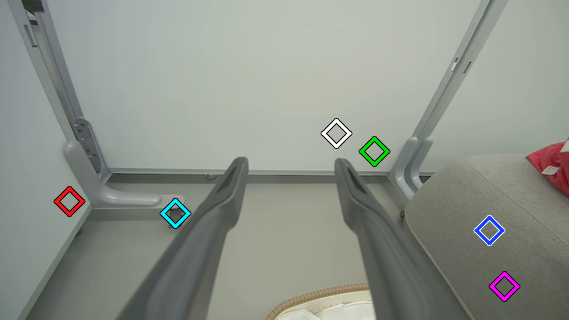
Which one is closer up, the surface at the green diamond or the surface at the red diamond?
The surface at the red diamond
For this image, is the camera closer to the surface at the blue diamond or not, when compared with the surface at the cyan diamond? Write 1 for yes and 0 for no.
1
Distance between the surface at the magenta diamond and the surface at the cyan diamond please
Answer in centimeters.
Roughly 71.3 centimetres
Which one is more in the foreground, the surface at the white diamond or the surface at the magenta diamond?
The surface at the magenta diamond
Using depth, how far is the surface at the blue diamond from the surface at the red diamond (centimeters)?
Roughly 85.6 centimetres
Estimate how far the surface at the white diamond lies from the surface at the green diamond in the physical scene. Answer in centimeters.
Roughly 16.7 centimetres
